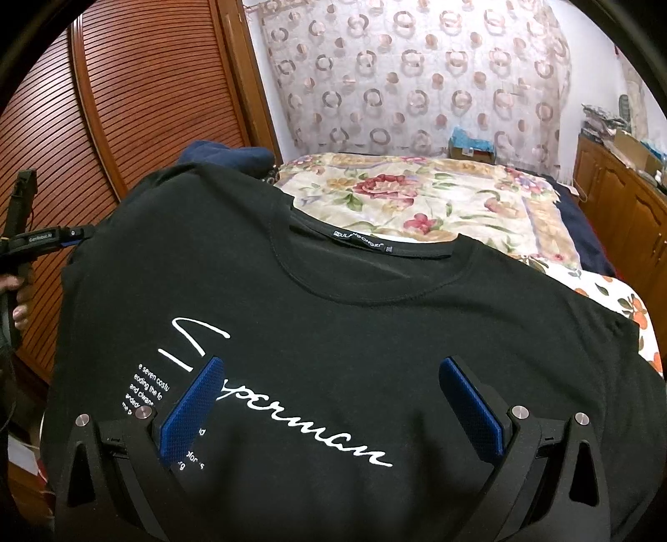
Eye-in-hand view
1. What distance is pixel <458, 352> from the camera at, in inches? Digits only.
6.3
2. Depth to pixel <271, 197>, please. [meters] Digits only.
0.286
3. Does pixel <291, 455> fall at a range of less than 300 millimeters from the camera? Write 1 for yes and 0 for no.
1
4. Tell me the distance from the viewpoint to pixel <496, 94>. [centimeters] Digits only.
103.7
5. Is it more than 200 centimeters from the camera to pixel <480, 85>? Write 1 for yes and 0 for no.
0
